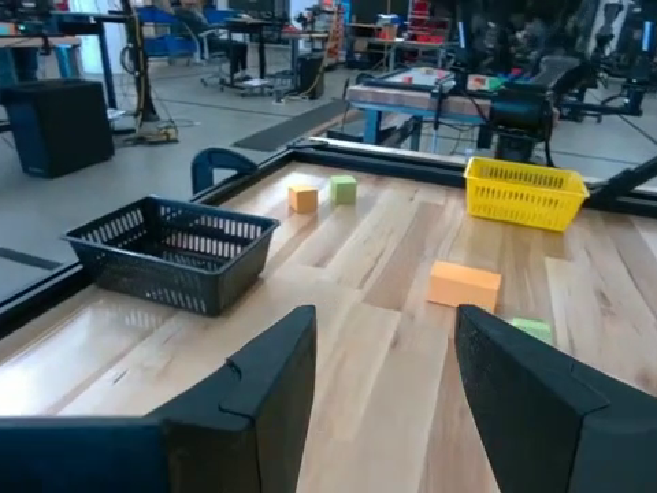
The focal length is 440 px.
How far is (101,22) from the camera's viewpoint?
4.105 metres

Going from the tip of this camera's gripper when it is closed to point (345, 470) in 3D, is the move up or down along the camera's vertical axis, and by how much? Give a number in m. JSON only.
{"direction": "down", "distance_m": 0.108}

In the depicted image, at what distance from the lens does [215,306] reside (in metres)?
0.366

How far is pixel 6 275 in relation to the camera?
7.452 feet

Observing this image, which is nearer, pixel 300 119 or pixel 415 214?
pixel 415 214

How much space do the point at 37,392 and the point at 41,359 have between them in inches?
1.35

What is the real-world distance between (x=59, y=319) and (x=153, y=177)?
3.542 meters

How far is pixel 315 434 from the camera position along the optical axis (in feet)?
0.896

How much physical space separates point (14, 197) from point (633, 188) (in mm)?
3663

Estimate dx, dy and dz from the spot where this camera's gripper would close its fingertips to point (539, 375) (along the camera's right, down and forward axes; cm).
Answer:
(1.7, 0.0, -4.2)

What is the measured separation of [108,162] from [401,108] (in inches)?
119.13

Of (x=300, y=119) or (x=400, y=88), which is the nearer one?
(x=400, y=88)

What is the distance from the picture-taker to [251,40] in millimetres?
5313

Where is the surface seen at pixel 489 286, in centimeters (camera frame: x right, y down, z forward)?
(14.3, 3.6, 38.5)

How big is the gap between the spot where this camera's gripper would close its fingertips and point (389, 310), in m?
0.292

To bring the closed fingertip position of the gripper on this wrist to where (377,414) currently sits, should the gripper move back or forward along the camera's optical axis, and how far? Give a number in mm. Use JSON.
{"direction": "forward", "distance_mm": 181}

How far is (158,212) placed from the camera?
474mm

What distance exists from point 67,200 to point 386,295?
3333 millimetres

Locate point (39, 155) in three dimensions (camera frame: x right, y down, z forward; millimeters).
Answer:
(-2187, -689, 3460)

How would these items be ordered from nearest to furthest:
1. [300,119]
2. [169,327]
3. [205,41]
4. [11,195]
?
[169,327] < [11,195] < [300,119] < [205,41]

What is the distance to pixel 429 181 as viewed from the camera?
2.382 feet

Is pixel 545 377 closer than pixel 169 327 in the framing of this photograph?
Yes

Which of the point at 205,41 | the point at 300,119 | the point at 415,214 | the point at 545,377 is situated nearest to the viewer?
the point at 545,377

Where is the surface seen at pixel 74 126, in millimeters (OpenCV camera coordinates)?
(-1969, -932, 3544)

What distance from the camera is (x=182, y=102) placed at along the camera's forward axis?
5243mm

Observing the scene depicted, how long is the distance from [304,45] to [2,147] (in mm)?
3252

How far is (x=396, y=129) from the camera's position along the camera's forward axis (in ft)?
6.955
